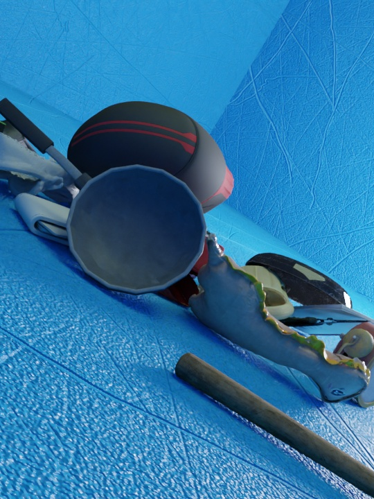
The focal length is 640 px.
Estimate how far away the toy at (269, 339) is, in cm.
83.5
